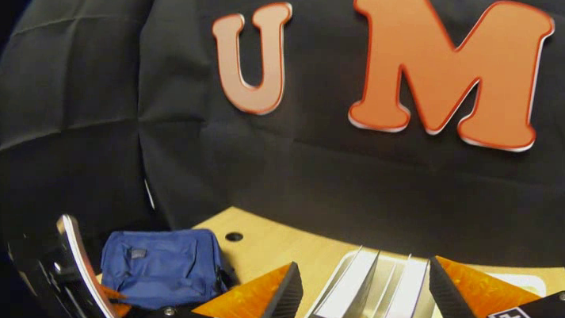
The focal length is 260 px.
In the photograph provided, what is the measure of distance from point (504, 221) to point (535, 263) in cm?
23.9

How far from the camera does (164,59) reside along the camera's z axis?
62.9 cm

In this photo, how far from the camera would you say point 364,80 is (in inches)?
16.96

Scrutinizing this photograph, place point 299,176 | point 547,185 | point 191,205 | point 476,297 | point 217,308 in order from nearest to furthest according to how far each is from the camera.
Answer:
point 476,297
point 217,308
point 547,185
point 299,176
point 191,205

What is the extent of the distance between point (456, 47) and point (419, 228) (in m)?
0.462

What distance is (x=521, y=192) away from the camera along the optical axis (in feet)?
1.075

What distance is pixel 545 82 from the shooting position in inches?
8.71

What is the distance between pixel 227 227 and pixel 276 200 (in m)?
0.208

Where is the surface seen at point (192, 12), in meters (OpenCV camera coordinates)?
(-0.316, -0.485, 0.621)

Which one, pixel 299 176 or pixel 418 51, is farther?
pixel 299 176

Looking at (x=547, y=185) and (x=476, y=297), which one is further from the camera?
(x=547, y=185)

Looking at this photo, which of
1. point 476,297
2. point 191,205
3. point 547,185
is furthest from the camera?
point 191,205

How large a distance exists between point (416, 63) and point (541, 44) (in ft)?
0.769

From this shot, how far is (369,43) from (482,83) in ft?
0.704

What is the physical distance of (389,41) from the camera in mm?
365

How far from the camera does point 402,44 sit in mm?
353

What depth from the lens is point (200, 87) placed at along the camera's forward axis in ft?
2.390

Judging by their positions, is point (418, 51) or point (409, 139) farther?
point (409, 139)

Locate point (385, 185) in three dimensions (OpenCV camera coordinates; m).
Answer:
(0.221, 0.066, 0.513)

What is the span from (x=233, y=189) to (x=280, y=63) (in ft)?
1.622

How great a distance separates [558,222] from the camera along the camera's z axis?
11.22 inches

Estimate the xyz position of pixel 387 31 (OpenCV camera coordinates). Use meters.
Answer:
(0.166, -0.253, 0.358)

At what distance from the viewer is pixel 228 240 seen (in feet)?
2.347
